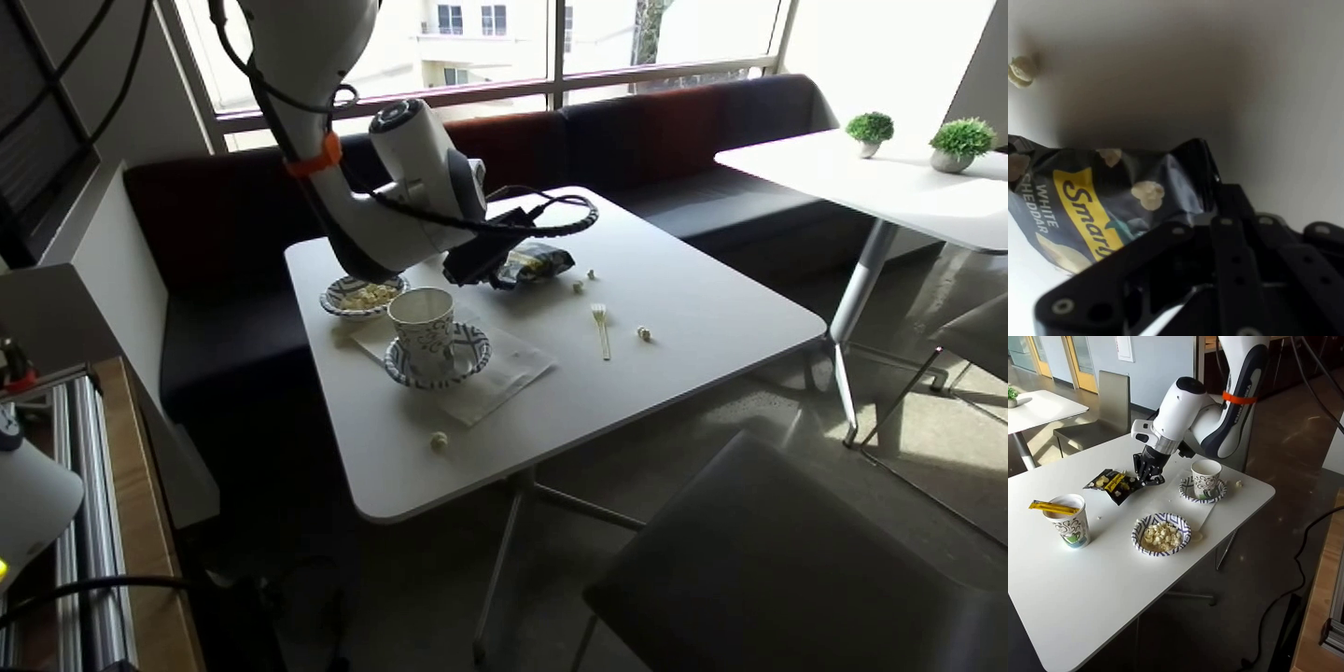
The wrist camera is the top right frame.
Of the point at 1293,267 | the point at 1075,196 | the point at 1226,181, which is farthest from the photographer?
the point at 1226,181

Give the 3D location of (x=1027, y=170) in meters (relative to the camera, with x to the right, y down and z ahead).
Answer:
(-0.086, 0.001, 0.194)

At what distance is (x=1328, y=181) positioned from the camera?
0.573 ft

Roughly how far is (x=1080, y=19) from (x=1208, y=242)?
14.3 cm

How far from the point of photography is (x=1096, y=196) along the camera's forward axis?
17.3cm

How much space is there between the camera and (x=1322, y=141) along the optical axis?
0.546ft

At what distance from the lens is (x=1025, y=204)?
0.199 metres

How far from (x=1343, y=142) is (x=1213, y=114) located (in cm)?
6.4

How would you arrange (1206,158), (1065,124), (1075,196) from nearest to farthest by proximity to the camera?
(1206,158)
(1075,196)
(1065,124)

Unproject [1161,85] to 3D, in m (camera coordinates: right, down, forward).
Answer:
(-0.008, -0.046, 0.188)

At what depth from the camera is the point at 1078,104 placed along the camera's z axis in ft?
0.720

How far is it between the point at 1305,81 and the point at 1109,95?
110 mm

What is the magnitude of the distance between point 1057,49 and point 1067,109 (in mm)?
38

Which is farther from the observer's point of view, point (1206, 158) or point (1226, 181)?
point (1226, 181)

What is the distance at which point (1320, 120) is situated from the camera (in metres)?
0.162

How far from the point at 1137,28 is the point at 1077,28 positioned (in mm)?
39

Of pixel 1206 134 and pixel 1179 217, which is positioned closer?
pixel 1179 217

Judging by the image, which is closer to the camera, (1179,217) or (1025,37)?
(1179,217)

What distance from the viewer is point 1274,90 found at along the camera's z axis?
164 mm

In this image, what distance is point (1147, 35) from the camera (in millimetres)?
177

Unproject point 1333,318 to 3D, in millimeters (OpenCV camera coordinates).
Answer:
(34, 33, 76)

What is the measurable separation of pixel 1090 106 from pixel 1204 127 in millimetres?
77

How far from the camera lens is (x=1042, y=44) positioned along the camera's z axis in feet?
0.683
